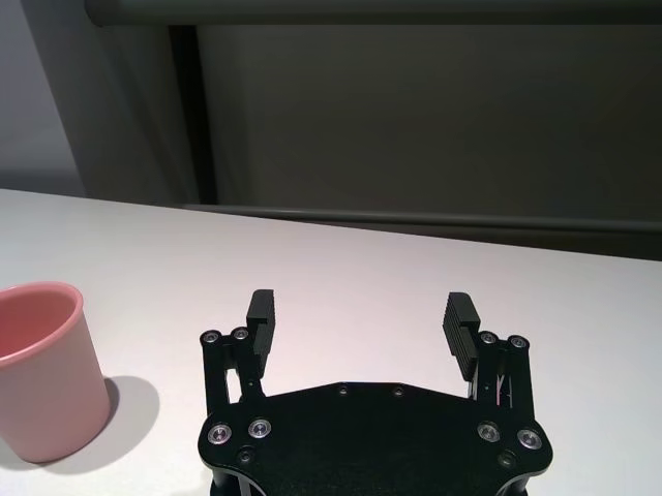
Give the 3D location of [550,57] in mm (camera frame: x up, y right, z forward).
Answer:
(368, 409, 760)

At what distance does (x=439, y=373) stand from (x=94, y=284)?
313 millimetres

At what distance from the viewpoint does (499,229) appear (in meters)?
0.793

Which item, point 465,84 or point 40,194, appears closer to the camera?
point 40,194

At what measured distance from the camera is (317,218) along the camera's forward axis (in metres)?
0.784

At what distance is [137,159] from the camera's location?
2.464 feet

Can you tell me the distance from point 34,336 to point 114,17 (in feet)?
1.890

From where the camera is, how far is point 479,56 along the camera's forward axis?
77.2cm

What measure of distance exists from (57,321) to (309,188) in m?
0.746

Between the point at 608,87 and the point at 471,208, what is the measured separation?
0.342 metres

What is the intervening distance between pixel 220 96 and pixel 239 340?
85.3 centimetres

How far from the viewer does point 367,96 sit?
0.830 metres

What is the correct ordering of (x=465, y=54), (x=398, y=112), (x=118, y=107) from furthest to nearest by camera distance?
(x=398, y=112)
(x=465, y=54)
(x=118, y=107)

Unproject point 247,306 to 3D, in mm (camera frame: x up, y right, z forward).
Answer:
(-46, -73, 348)

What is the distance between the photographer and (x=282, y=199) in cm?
97.9

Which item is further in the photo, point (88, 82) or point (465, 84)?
point (465, 84)

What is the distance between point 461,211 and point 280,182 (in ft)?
1.396

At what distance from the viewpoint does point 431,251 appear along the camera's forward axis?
424mm

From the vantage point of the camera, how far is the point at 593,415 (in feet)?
0.824

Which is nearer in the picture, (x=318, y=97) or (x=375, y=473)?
(x=375, y=473)

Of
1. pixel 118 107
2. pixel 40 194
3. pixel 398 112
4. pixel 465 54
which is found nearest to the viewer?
pixel 40 194

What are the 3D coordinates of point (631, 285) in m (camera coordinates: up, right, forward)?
(-0.031, 0.274, 0.371)

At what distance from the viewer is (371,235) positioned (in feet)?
1.494
